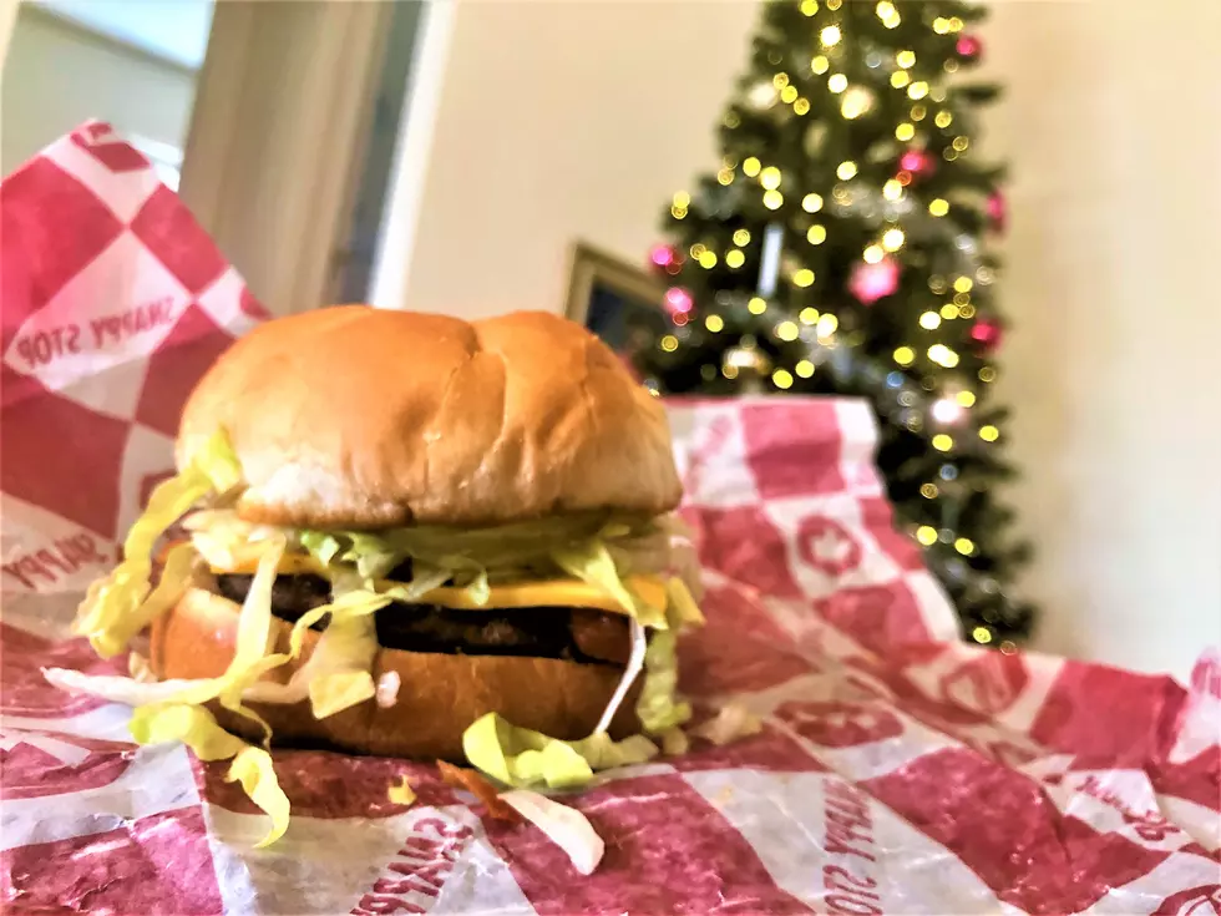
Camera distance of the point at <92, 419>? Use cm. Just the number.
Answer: 36
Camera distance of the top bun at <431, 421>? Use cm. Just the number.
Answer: 28
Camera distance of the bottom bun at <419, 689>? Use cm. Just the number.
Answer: 28
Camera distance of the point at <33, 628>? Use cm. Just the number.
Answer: 32
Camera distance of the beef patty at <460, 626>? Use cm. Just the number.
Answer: 29
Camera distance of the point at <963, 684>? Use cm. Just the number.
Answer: 40
